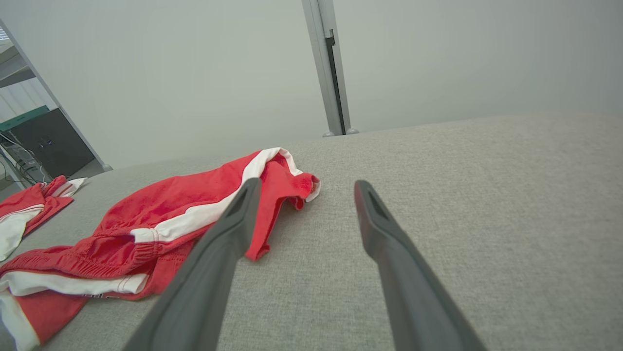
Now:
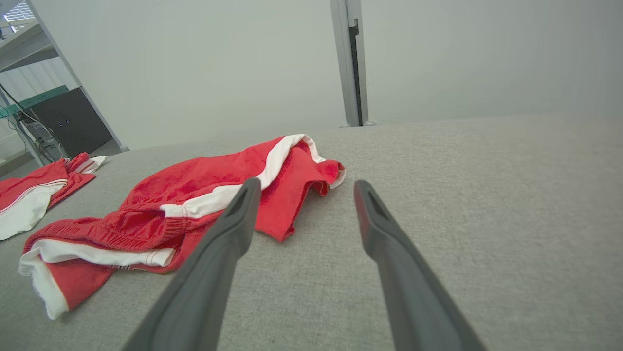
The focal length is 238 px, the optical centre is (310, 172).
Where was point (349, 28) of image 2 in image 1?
[325, 39]
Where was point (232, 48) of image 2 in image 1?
[211, 63]
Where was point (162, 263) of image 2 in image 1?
[134, 290]
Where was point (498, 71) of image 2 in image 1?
[472, 74]
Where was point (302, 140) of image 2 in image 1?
[279, 154]
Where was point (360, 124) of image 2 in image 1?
[343, 131]
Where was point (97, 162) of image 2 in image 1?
[75, 184]
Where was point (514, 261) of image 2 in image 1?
[485, 267]
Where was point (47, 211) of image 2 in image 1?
[23, 240]
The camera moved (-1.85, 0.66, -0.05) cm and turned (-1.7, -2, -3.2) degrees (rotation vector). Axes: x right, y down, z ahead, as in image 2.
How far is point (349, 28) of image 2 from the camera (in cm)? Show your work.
In image 1: (325, 39)
Lens distortion: small
Without the rotation = (325, 39) rotated by (1.7, 2, 3.2) degrees = (341, 30)
Shift in x = 341 − 349 = -8 px, too small to triangulate
Depth by eye ≈ 56.4 cm
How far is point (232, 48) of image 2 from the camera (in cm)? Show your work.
In image 1: (211, 63)
Lens distortion: small
Without the rotation = (211, 63) rotated by (1.7, 2, 3.2) degrees = (226, 51)
Shift in x = 226 − 232 = -6 px, too small to triangulate
Depth by eye ≈ 65.1 cm
